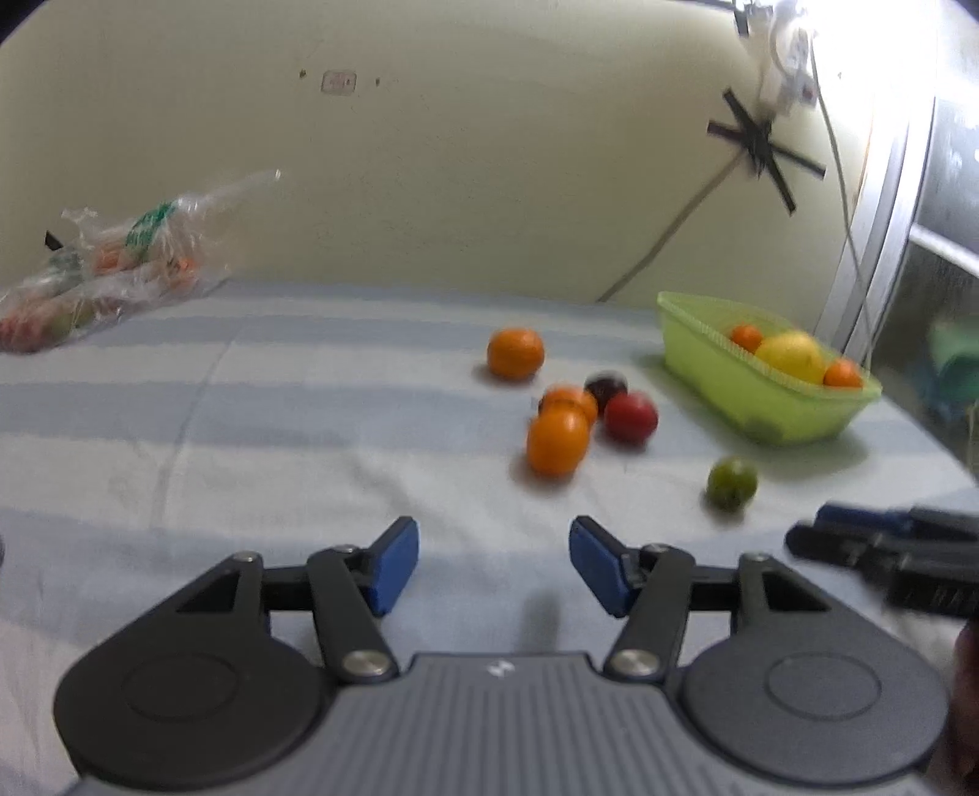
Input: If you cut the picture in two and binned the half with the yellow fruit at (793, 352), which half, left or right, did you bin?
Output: right
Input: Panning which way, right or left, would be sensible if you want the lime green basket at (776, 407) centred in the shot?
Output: right
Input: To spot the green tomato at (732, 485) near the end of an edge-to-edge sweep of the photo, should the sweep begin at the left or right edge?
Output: left
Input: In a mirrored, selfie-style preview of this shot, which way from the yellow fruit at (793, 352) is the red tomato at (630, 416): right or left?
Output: right
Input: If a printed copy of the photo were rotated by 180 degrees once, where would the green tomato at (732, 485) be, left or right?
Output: left
